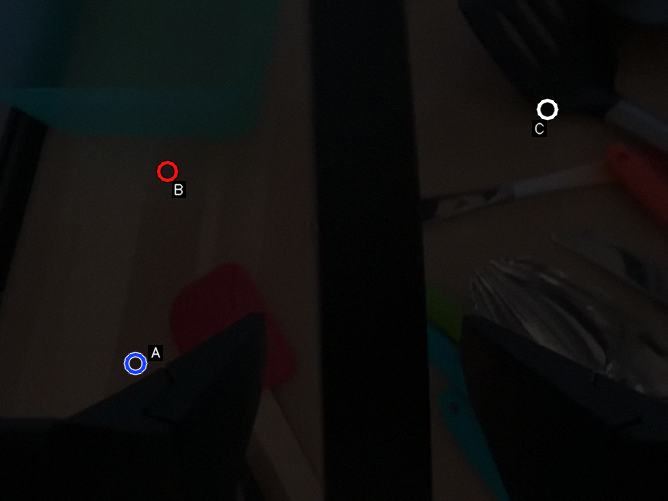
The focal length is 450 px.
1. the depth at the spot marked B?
About 33.0 cm from the camera.
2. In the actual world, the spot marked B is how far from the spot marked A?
It comes to 13.9 cm.
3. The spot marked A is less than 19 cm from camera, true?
no
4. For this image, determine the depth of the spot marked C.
I'd say 29.9 cm.
